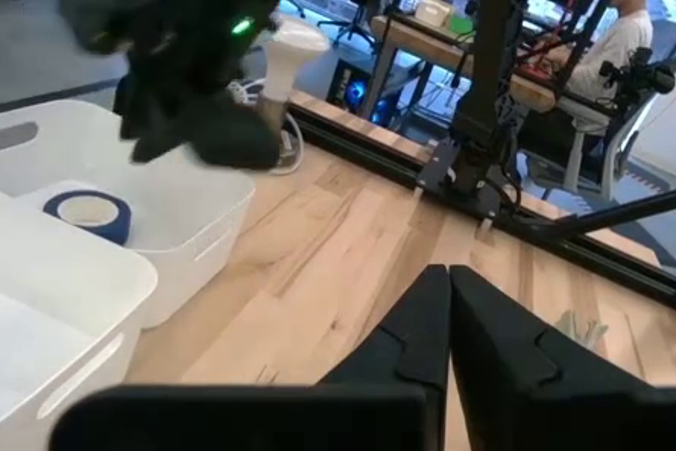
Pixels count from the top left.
The lateral offset of the blue tape roll from the gripper fingertips is 0.27 meters to the left.
To be level with the blue tape roll, the gripper must still advance 0.28 meters.
